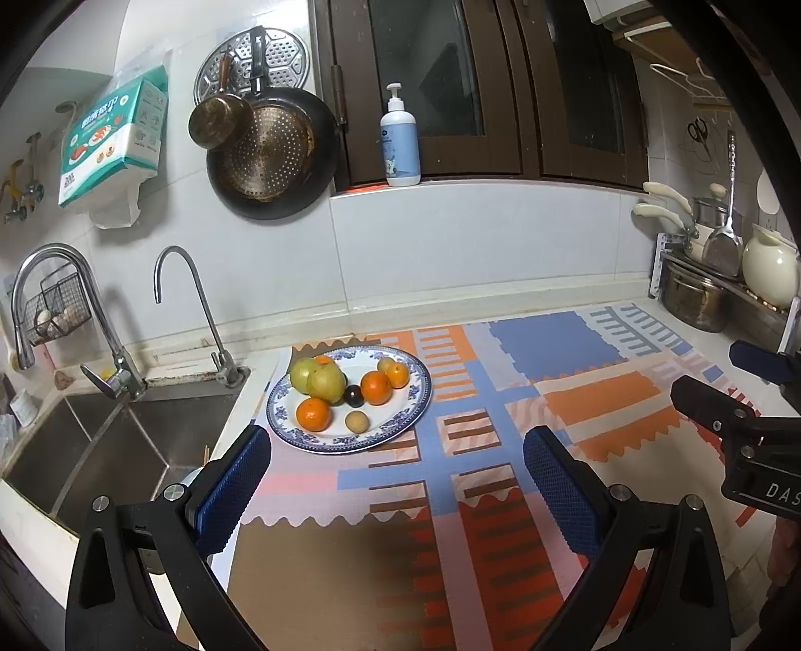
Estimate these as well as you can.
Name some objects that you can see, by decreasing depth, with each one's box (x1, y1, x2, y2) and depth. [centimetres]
1. chrome faucet: [154, 245, 246, 388], 45.8 cm
2. orange fruit: [384, 362, 410, 389], 39.4 cm
3. green pear: [290, 358, 321, 395], 39.0 cm
4. black frying pan: [207, 26, 340, 220], 37.4 cm
5. orange fruit: [360, 371, 392, 406], 36.4 cm
6. green pear: [307, 364, 346, 404], 35.8 cm
7. blue and white plate: [266, 345, 432, 454], 34.7 cm
8. orange fruit: [296, 398, 331, 432], 33.4 cm

